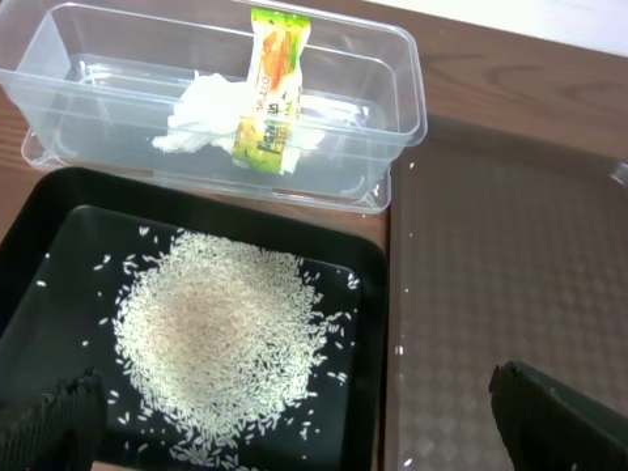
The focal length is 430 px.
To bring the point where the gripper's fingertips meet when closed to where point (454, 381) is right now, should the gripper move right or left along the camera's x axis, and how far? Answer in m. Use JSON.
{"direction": "right", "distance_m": 0.116}

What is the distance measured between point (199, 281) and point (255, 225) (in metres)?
0.063

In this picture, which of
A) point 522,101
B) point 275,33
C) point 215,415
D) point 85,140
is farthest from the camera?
point 522,101

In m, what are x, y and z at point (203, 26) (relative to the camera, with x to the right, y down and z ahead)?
(-0.099, -0.186, 0.373)

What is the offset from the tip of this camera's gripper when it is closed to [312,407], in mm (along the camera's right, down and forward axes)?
(3, 92, 214)

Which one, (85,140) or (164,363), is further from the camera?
(85,140)

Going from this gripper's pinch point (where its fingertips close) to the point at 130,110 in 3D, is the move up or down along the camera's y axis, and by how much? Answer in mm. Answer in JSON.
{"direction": "up", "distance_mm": 123}

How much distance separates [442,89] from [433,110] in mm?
41

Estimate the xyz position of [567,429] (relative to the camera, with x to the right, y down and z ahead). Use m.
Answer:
(0.043, 0.033, 0.073)

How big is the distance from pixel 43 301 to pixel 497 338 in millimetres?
364

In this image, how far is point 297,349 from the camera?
1.071 feet

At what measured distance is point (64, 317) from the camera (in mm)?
302

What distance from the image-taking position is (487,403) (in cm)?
33.7

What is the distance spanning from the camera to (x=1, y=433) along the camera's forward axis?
0.062m

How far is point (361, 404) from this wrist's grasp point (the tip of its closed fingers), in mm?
233

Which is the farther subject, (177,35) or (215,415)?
(177,35)

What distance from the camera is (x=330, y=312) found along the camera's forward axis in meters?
0.348

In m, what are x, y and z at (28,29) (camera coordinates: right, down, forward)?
(-0.225, -0.162, 0.322)

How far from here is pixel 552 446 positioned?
0.078 m

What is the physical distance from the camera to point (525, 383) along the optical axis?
8.5 cm

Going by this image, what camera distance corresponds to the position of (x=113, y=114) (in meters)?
0.303

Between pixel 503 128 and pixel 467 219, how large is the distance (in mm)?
150

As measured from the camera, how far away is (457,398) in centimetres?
33.4

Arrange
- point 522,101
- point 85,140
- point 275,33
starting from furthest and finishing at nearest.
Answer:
point 522,101 → point 275,33 → point 85,140

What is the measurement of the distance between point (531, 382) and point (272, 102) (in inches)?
12.63

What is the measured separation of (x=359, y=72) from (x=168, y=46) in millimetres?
181

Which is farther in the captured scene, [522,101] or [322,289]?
[522,101]
